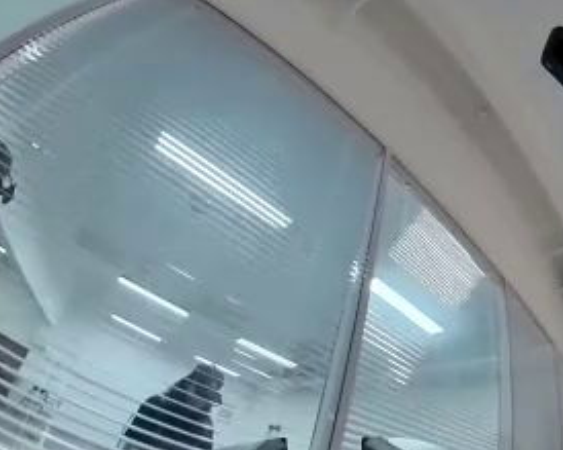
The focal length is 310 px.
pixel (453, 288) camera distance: 105.1 cm
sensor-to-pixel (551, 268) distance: 230.3 cm
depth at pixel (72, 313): 43.5 cm
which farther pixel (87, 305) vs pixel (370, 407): Pixel (370, 407)
